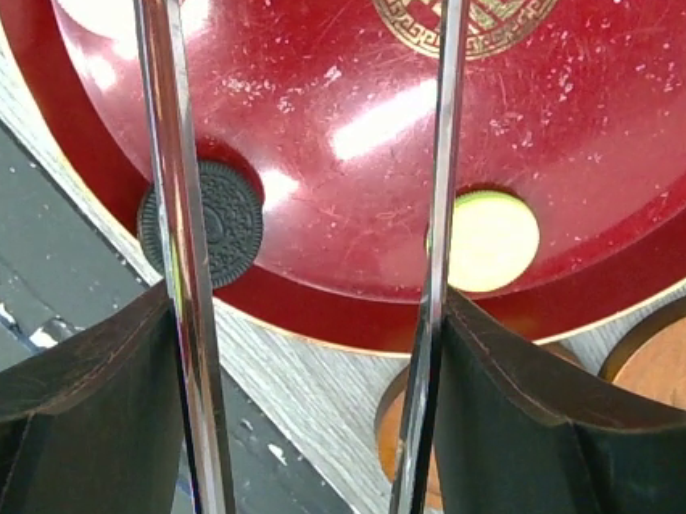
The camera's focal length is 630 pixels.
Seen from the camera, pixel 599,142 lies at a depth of 244mm.
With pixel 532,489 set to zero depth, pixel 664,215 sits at 190mm.
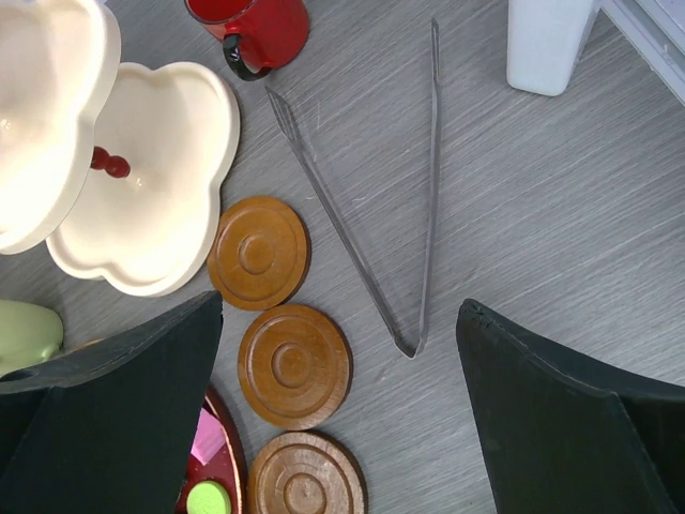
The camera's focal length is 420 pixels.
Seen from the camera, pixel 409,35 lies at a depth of 378mm.
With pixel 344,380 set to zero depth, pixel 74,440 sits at -279mm.
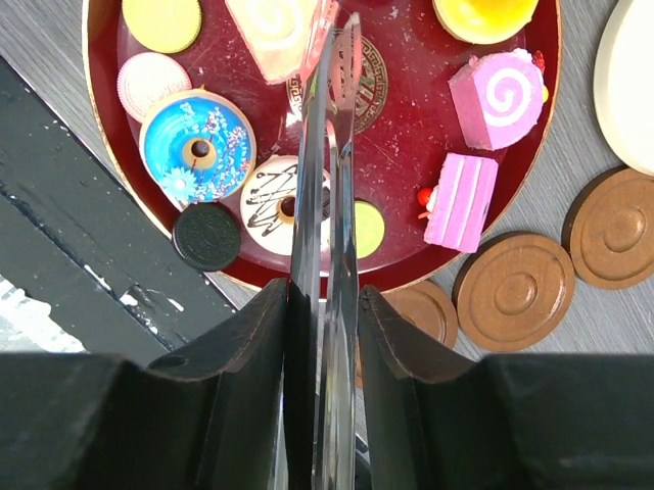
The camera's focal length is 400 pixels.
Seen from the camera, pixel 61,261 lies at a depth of 276mm.
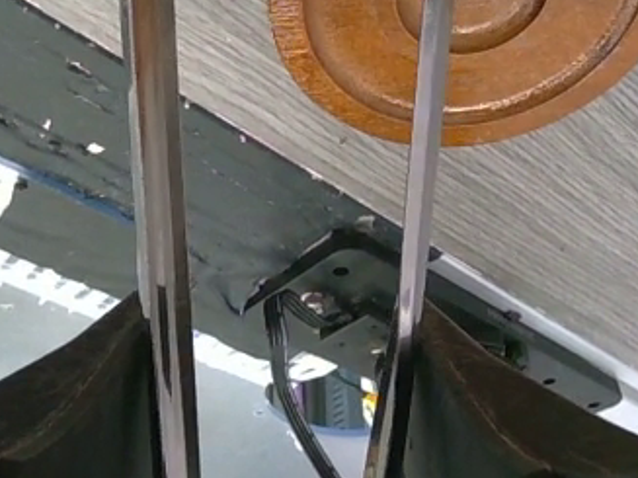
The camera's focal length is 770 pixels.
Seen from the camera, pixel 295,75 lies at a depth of 216mm.
